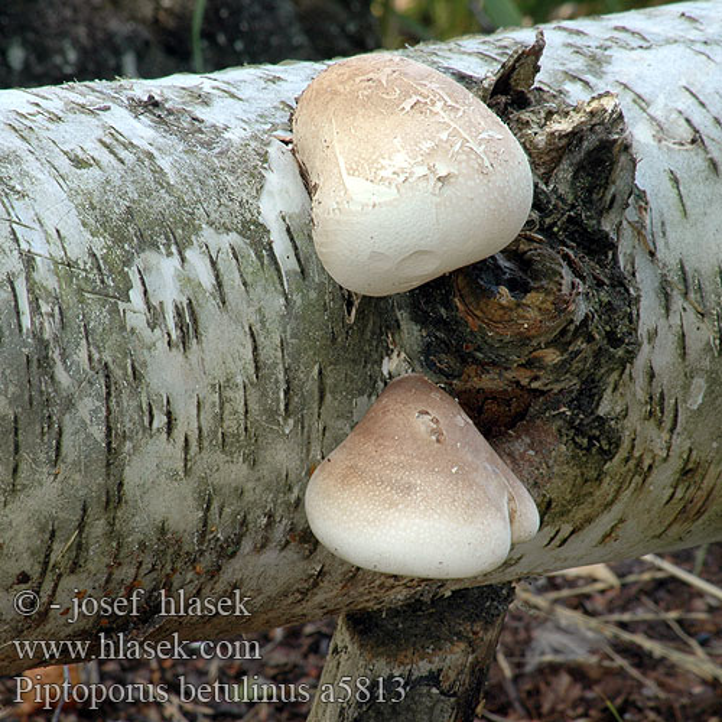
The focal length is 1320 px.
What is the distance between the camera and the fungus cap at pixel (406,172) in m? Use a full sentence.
The camera is separated from the fungus cap at pixel (406,172) by 0.474 m.

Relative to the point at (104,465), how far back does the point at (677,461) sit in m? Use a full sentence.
The additional distance from the camera to the point at (677,461), beyond the point at (104,465), is 0.123 m.

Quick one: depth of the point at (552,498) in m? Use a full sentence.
The point at (552,498) is at a depth of 0.596 m.

